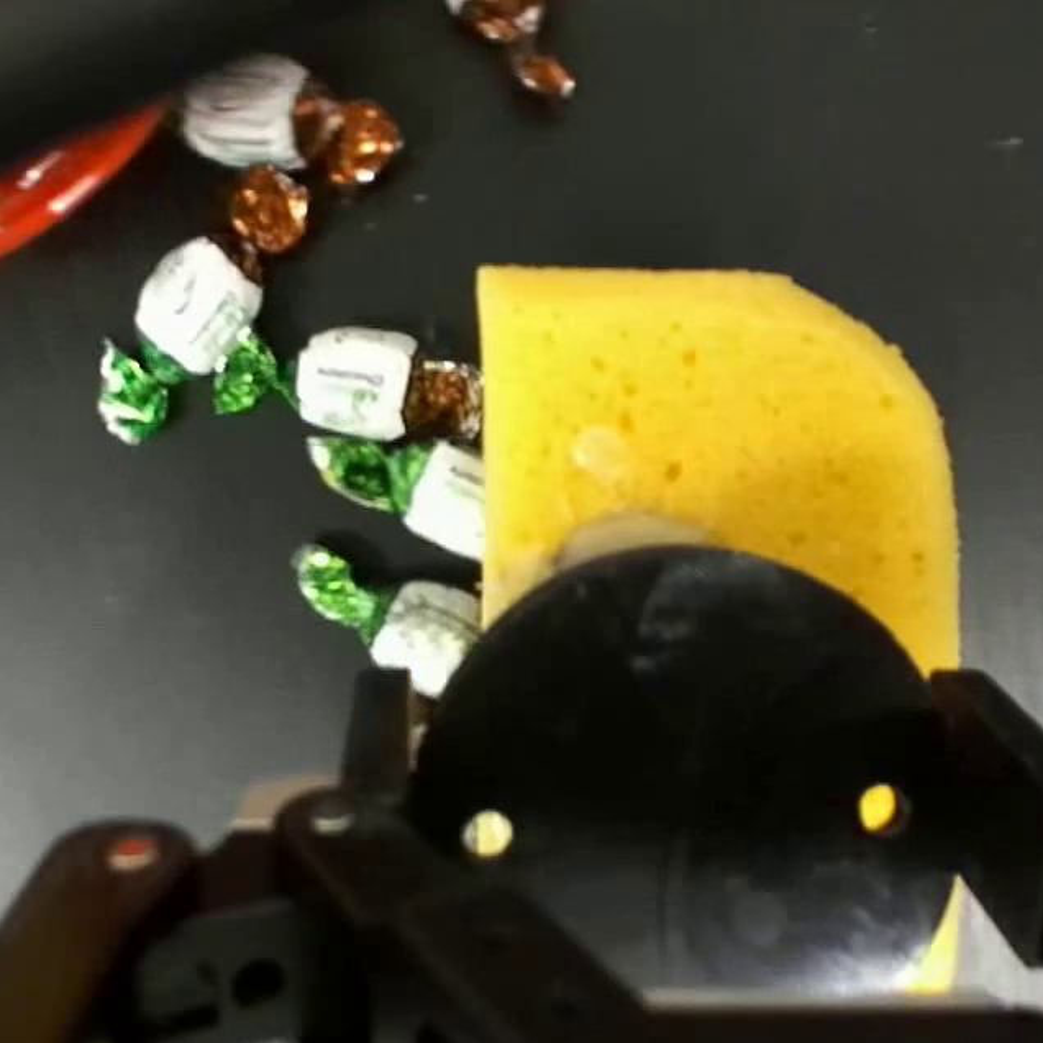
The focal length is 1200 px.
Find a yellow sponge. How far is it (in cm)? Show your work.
Location: (699, 404)
Opposite edges: (485, 463), (949, 473)
Span in pixels = sqrt((949 - 485)^2 + (473 - 463)^2) = 464 px
Actual span ≈ 6.5 cm
Distance from the camera = focal length * actual span / span in pixels = 1200 * 6.5 / 464 = 16.8 cm
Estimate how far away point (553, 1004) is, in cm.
8.7
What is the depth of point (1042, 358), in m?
0.23
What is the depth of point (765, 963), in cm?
14.3
